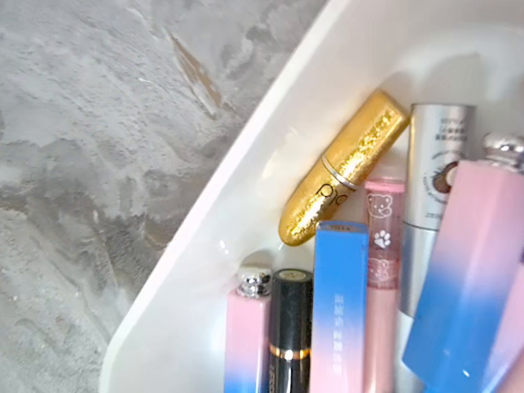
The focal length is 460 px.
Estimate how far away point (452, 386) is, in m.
0.150
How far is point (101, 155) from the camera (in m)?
0.289
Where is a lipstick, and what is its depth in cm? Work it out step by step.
Position in the image: (378, 122)
Opposite edges: (283, 242), (394, 102)
Span in pixels = sqrt((394 - 283)^2 + (242 - 102)^2) = 179 px
Physical span ≈ 7.4 cm
Distance from the camera = focal length * physical span / span in pixels = 460 * 7.4 / 179 = 19.0 cm
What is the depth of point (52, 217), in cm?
31.7
